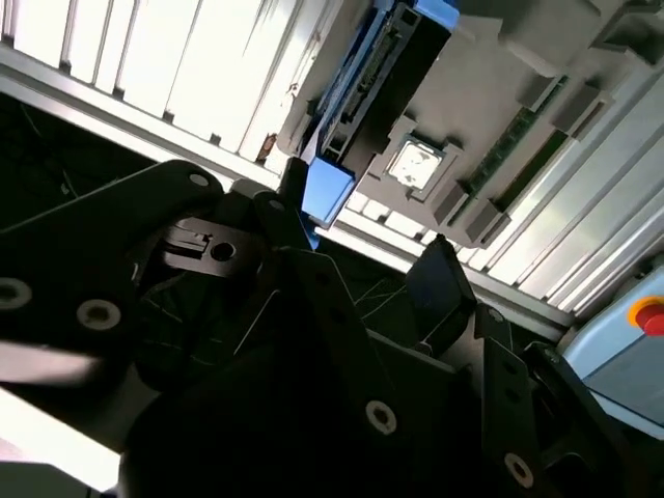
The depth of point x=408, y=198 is 13.5 inches.
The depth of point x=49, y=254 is 2.6 inches.
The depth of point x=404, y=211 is 14.1 inches.
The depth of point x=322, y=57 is 11.7 inches.
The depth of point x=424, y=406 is 3.2 inches.
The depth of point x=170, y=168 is 4.0 inches.
